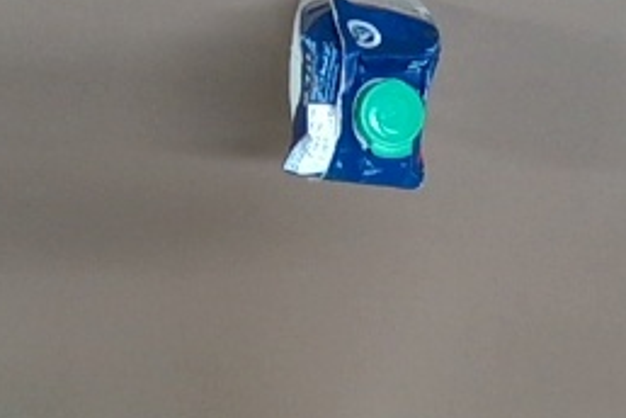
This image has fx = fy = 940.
Operator: the green cap at (x=391, y=110), width
In centimetres, please. Just the number.
Robot: 3.1
Operator: What's the straight distance from the blue milk carton at (x=365, y=42) over to the green cap at (x=391, y=110) (centimetres)? Just the number.
Robot: 3.5
